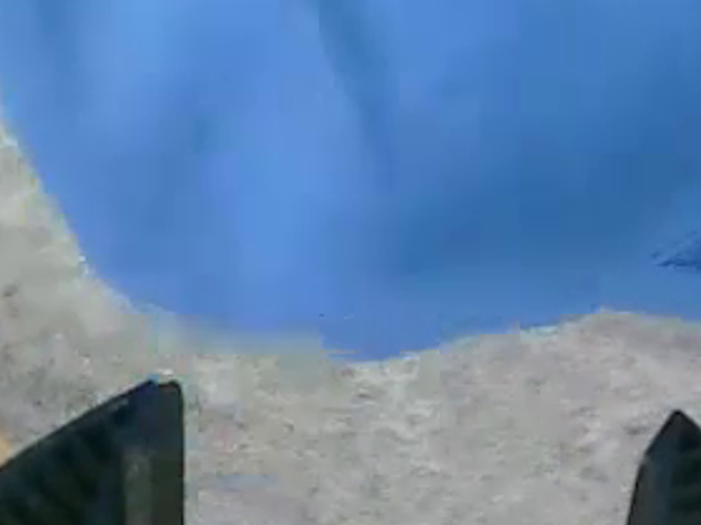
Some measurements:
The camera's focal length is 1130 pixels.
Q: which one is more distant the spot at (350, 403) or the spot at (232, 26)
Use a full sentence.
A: From the camera's viewpoint, the farther of the spot at (350, 403) and the spot at (232, 26) is the spot at (350, 403).
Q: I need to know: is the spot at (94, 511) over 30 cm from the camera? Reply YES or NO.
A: NO
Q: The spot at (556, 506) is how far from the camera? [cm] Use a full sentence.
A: In this image, the depth of the spot at (556, 506) is roughly 22.9 cm.
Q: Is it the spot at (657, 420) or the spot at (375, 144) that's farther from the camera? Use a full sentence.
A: Of the spot at (657, 420) and the spot at (375, 144), the more distant from the viewpoint is the spot at (657, 420).
